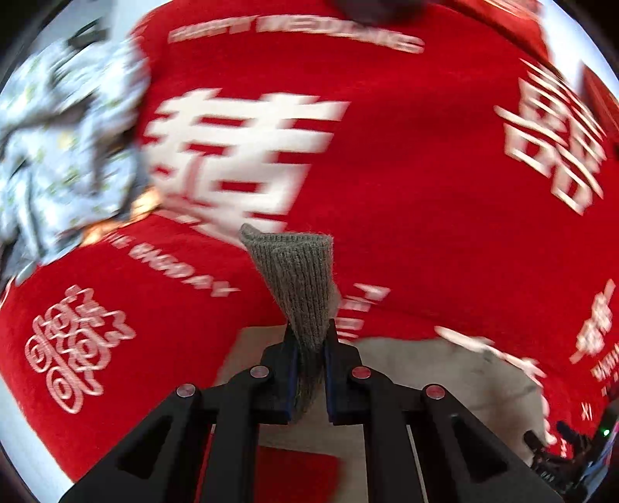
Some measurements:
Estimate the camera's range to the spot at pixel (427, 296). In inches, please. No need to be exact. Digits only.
13
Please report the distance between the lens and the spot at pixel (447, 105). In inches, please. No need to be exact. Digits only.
9
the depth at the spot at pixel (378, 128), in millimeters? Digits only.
265
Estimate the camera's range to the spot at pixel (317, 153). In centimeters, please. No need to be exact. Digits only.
30
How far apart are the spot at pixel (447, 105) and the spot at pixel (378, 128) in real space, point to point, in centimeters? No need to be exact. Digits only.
11
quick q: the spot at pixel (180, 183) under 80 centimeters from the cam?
Yes.
